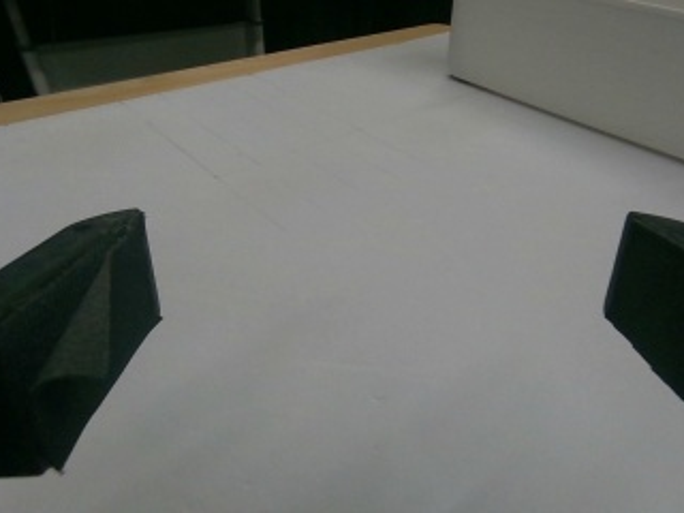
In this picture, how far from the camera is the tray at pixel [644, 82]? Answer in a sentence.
From where the picture was taken, the tray at pixel [644, 82] is about 32.6 cm away.
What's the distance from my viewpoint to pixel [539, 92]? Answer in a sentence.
From the lens, pixel [539, 92] is about 38.8 cm away.
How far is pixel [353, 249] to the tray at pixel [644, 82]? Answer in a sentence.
Going straight from pixel [353, 249] to the tray at pixel [644, 82] covers 25.9 cm.
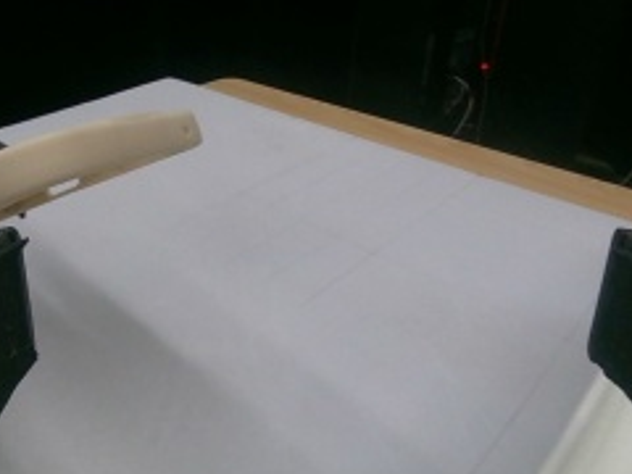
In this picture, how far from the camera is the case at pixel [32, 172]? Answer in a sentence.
From where the picture was taken, the case at pixel [32, 172] is about 11.8 cm away.
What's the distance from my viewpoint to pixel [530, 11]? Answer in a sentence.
From the lens, pixel [530, 11] is about 190.7 cm away.
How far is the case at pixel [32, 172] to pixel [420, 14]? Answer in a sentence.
Going straight from the case at pixel [32, 172] to pixel [420, 14] covers 167.3 cm.
